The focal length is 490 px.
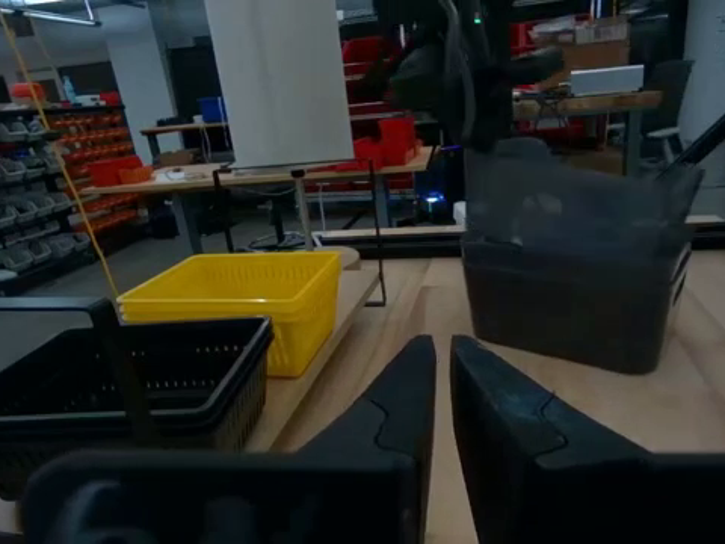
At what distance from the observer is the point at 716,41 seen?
368.5 centimetres

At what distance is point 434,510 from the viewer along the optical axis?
0.961 feet

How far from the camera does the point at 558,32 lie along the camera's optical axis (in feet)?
7.46

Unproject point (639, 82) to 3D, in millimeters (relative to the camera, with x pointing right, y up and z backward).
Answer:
(1168, 800, -1958)

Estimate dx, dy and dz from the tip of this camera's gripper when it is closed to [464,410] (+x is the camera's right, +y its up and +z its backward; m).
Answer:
(-0.001, -0.006, 0.018)

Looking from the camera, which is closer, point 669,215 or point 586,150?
point 669,215

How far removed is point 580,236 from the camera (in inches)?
15.19

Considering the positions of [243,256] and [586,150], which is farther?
[586,150]

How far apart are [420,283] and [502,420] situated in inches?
23.81

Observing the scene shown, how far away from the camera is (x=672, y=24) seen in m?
3.82

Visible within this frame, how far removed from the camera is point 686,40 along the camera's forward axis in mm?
3777

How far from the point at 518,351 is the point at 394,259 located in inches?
14.03

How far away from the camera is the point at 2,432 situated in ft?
0.88

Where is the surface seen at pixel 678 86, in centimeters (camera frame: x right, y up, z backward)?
(193.2, 113.2, -281.3)

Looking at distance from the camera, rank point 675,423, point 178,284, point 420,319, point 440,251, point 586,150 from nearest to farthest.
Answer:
point 675,423 < point 178,284 < point 420,319 < point 440,251 < point 586,150

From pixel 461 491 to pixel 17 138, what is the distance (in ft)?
13.74

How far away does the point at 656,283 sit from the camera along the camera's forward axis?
0.36m

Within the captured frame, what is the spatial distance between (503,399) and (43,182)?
176.11 inches

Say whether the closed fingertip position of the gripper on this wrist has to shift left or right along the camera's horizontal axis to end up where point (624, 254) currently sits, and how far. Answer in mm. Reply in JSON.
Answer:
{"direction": "right", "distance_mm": 187}

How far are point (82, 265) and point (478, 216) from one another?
408.9 centimetres

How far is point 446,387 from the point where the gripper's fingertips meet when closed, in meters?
0.32

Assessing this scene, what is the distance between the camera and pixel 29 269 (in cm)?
364.0

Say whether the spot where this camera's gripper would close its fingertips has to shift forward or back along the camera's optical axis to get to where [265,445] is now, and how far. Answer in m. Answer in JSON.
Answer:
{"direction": "forward", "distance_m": 0.218}

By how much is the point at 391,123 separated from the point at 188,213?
4.476ft

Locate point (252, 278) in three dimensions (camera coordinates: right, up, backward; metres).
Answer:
(-0.102, -0.007, -0.474)

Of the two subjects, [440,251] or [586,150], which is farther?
[586,150]

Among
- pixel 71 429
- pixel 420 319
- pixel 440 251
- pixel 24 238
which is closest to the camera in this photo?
pixel 71 429
